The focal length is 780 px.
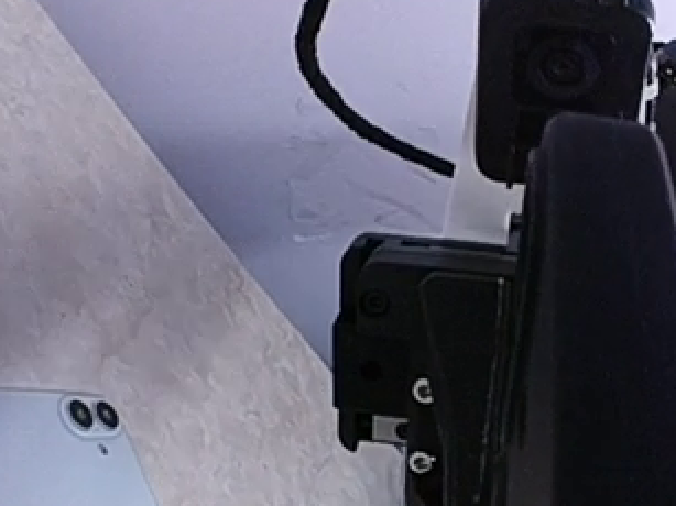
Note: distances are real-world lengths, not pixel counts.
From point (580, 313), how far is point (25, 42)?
556 millimetres

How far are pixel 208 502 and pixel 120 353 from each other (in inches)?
3.69

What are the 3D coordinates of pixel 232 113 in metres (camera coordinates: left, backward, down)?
(0.093, -0.667, -0.121)

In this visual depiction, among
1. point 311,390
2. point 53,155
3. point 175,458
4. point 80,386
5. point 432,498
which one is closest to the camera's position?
point 432,498

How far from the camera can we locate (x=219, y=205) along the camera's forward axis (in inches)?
27.22

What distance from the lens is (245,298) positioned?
0.596 metres

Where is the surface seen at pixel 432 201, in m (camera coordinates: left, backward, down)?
(-0.082, -0.677, -0.045)

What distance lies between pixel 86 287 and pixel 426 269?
286 millimetres

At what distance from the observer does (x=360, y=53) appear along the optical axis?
643mm

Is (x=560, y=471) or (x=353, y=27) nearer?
(x=560, y=471)

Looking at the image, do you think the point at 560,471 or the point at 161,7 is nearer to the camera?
the point at 560,471

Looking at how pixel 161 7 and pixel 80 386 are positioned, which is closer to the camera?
pixel 80 386

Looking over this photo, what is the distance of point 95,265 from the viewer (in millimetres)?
445

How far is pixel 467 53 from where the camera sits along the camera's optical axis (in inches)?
24.92

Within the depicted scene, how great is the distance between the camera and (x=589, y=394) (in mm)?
55

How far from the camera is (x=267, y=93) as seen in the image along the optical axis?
0.661m

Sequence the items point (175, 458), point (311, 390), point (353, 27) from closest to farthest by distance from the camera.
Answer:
point (175, 458) → point (311, 390) → point (353, 27)

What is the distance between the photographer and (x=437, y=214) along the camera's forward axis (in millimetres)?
680

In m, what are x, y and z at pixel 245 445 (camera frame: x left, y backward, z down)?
(0.058, -0.464, 0.116)

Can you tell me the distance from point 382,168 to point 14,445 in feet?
1.445

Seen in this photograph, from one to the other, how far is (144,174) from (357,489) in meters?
0.283

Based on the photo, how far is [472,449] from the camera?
0.492 ft

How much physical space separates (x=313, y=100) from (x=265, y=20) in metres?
0.080
